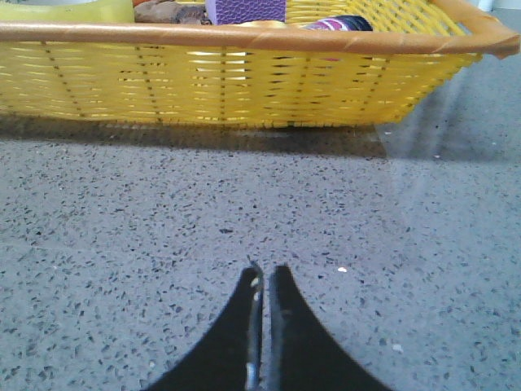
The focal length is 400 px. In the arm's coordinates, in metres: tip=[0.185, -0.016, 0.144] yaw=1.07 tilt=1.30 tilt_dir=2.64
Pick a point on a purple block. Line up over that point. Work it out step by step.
Purple block: pixel (223, 11)
Spot straight below the gripper: (264, 366)
Gap right in the picture ≈ -0.028 m
Gap up in the picture ≈ 0.268 m
Picture right, in the arm's axes = (cos(yaw), sin(yaw)) = (cos(1.07), sin(1.07)) = (0.480, 0.877)
Picture up, in the arm's axes = (-sin(yaw), cos(yaw)) = (-0.877, 0.480)
Move = gap right * picture right + gap up * picture up = -0.028 * (0.480, 0.877) + 0.268 * (-0.877, 0.480) = (-0.248, 0.104) m
New position = tip + move = (0.185, -0.016) + (-0.248, 0.104) = (-0.063, 0.088) m
Distance to move = sqrt((-0.248)^2 + 0.104^2) = 0.269 m
Lined up already (within 0.02 m)? 0.269 >= 0.02, so no
